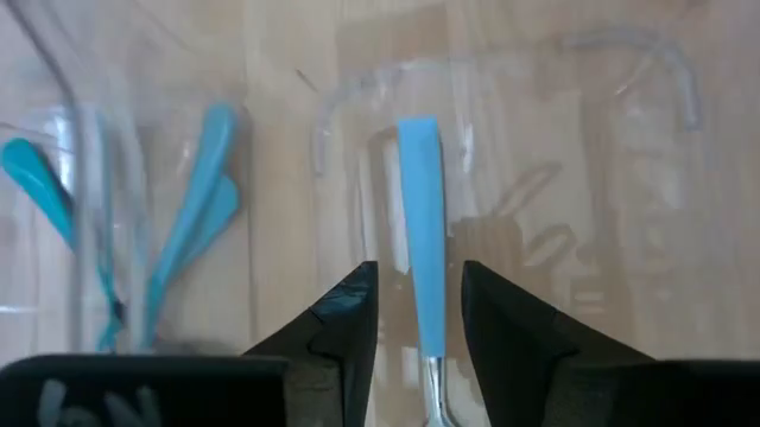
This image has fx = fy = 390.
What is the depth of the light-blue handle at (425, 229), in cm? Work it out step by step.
Actual size ~ 9.0 cm
Opposite edges: (418, 118), (433, 356)
Size in the image = sqrt((433 - 418)**2 + (356 - 118)**2) = 238 px
Depth = focal length * actual size / size in the image = 390 * 9.0 / 238 = 14.7 cm
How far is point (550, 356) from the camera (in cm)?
6.1
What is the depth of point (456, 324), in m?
0.14
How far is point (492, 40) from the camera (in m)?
0.15
